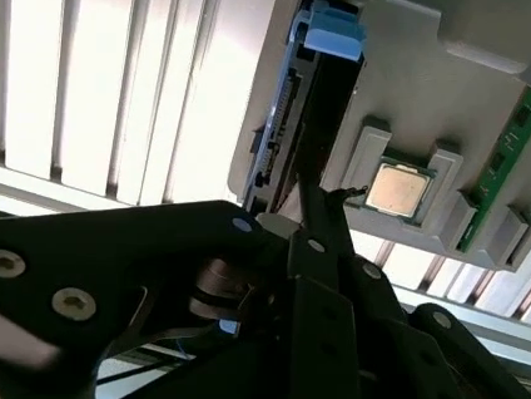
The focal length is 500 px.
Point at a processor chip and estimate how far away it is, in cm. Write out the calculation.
Pixel: (397, 190)
Opposite edges: (375, 180), (421, 200)
Size in pixels = √((421 − 375)² + (200 − 180)²) = 50 px
Physical size ≈ 3.2 cm
Depth = focal length × physical size ÷ size in pixels = 500 × 3.2 ÷ 50 = 32.0 cm
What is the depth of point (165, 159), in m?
0.334
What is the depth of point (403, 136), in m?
0.307
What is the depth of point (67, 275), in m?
0.081
